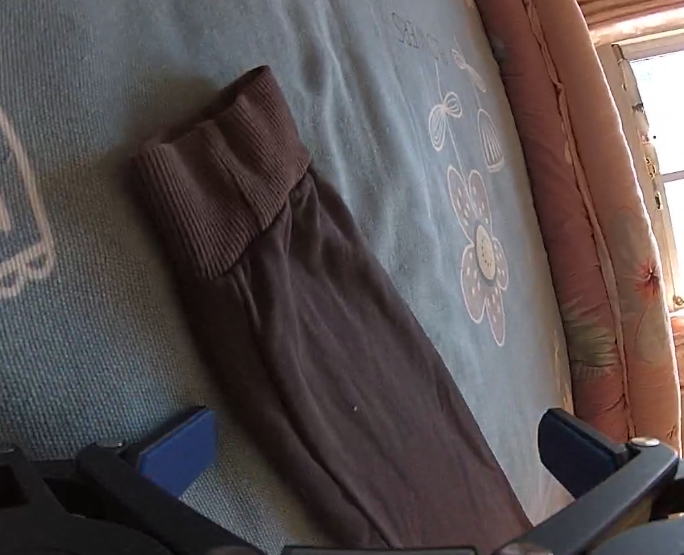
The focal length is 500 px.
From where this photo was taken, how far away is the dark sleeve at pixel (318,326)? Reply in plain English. It's about 19.5 cm away.
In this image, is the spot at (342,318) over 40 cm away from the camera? no
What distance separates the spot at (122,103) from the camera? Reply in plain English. Roughly 13.4 cm.
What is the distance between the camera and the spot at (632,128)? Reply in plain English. Roughly 205.5 cm.
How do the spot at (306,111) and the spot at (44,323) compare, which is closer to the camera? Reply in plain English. Should be the spot at (44,323).
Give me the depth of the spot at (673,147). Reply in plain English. Approximately 203.2 cm.
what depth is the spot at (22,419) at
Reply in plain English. Close to 9.3 cm.
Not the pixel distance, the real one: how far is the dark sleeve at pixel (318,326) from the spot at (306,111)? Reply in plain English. Roughly 9.9 cm.
